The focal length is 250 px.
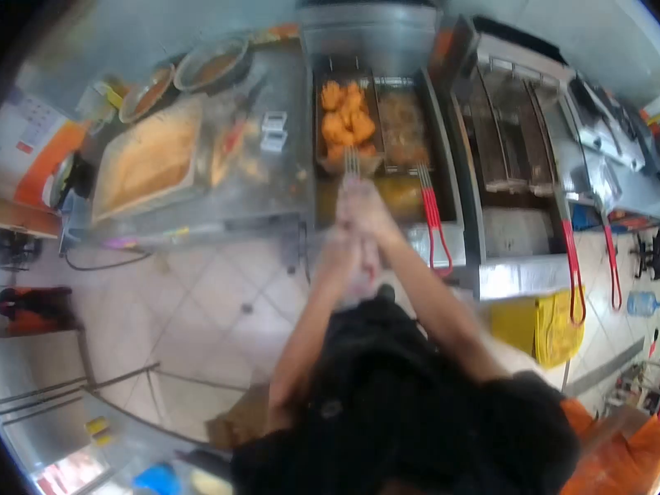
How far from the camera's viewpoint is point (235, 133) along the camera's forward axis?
72.1 centimetres

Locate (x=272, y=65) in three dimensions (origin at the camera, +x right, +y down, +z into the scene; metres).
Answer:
(-0.237, -0.708, 0.783)

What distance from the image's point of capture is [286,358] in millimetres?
366

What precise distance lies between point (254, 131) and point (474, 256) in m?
0.732

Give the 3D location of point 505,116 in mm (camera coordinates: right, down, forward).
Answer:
(553, -433, 588)

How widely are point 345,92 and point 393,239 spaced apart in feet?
1.619

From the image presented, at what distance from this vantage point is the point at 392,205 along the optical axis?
2.160 feet

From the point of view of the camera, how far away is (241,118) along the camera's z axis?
0.727 meters

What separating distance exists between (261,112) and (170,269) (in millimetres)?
1380

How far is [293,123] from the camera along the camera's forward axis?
27.22 inches

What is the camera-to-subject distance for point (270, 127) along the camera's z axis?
70.4cm

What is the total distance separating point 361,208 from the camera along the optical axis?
1.311 ft

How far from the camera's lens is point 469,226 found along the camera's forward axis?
0.587 metres

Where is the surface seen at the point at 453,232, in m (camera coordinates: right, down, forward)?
(0.316, -0.040, 0.594)

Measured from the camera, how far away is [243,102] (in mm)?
741

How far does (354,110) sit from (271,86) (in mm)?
361
